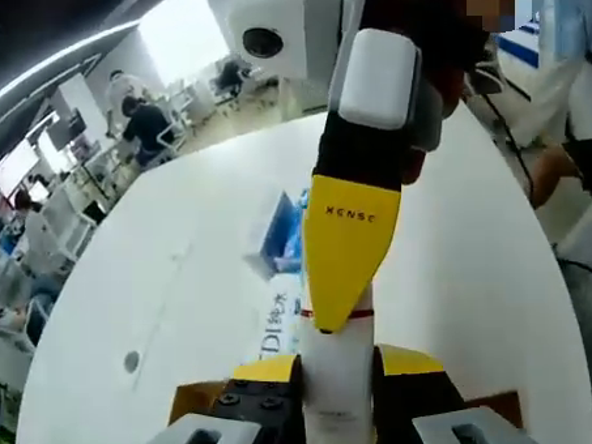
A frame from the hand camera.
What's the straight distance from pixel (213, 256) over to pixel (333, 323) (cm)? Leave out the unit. 39.6
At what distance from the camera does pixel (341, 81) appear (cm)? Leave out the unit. 7.5
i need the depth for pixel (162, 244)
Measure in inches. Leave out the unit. 21.5
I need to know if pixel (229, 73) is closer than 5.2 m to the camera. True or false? true
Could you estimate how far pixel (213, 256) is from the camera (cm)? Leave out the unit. 44.8
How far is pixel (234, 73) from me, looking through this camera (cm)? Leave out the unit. 397.1
